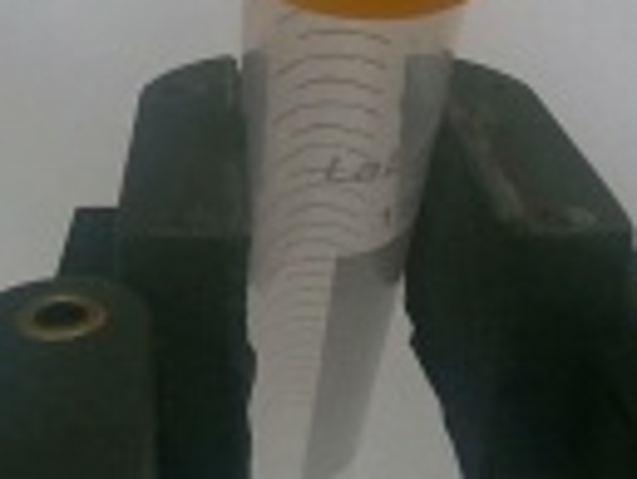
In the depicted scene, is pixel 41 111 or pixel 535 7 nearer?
pixel 41 111

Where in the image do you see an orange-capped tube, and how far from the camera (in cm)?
(348, 66), 6.9 cm

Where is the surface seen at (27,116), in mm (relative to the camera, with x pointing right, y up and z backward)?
(-62, 26, -224)

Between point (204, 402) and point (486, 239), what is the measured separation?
0.077ft

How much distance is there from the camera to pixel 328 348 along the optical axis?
10.0cm

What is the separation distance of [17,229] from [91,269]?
0.129 m

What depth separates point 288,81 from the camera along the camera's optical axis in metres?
0.072

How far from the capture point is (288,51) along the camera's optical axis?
6.9cm

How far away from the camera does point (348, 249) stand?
0.290 ft

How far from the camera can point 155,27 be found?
24.0 cm

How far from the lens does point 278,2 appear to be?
66 mm

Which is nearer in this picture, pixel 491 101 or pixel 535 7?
pixel 491 101

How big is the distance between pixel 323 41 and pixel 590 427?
3.6 centimetres

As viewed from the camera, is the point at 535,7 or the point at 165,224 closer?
the point at 165,224

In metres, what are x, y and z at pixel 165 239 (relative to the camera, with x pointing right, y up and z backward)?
(-0.011, 0.000, -0.075)

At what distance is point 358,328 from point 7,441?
0.044 metres

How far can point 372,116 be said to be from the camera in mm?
74

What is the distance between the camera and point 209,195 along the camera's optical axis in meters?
0.079
